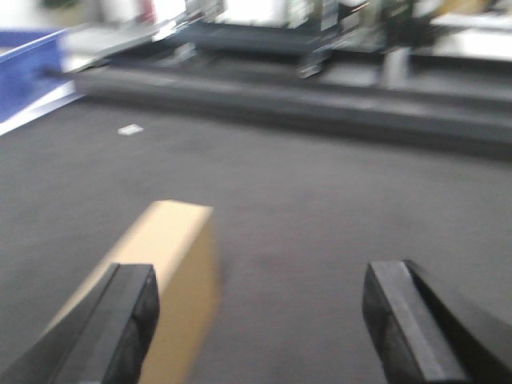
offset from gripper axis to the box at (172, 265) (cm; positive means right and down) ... (-7.3, 13.0)
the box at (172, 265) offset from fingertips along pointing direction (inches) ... 8.1
